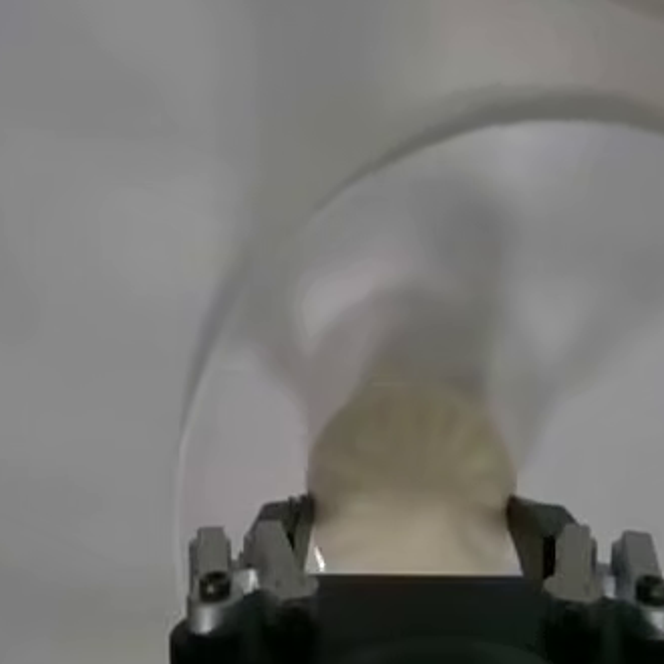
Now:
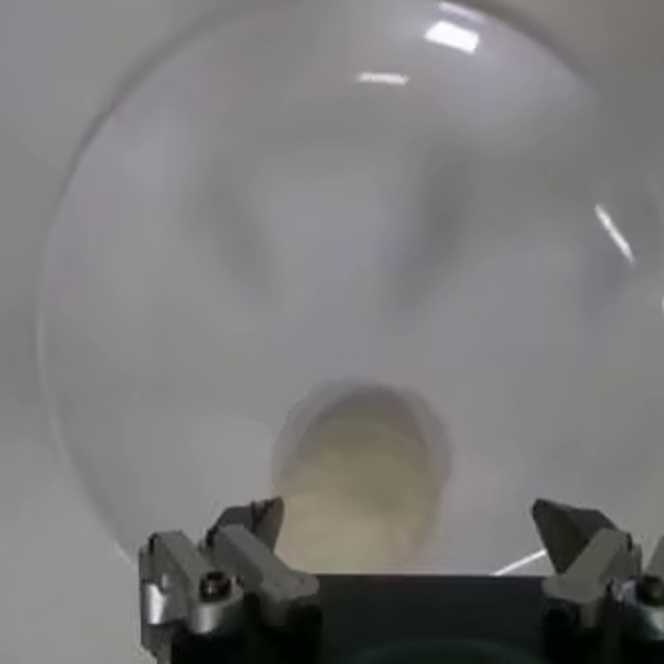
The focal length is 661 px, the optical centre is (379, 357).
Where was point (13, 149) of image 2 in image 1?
[142, 287]
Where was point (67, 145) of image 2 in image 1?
[202, 280]
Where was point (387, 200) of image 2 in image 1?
[573, 334]
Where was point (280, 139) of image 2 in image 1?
[449, 268]
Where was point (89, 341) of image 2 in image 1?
[229, 513]
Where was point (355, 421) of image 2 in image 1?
hidden
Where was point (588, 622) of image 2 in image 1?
on the gripper
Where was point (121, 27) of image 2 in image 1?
[264, 140]
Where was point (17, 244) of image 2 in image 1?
[146, 396]
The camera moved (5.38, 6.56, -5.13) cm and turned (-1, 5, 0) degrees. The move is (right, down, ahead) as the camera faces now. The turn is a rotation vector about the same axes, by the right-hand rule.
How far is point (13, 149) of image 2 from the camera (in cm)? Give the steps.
In image 1: (142, 287)
Lens distortion: small
Without the rotation = (142, 287) rotated by (1, -5, 0) degrees = (74, 273)
Parallax in y = 273 - 149 = 124 px
Pixels from centre = 273 - 357 = -84 px
Depth = (focal length * move down - pixels from centre * move ahead) / parallax = (661 * 6.56 - (-84) * (-5.13)) / 124 = (4336.16 - 430.92) / 124 = 3905.24 / 124 = 31.5 cm
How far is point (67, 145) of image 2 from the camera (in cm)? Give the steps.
In image 1: (202, 280)
Lens distortion: small
Without the rotation = (202, 280) rotated by (1, -5, 0) degrees = (138, 266)
Parallax in y = 266 - 145 = 121 px
Pixels from centre = 266 - 357 = -91 px
Depth = (focal length * move down - pixels from centre * move ahead) / parallax = (661 * 6.56 - (-91) * (-5.13)) / 121 = (4336.16 - 466.83) / 121 = 3869.33 / 121 = 32.0 cm
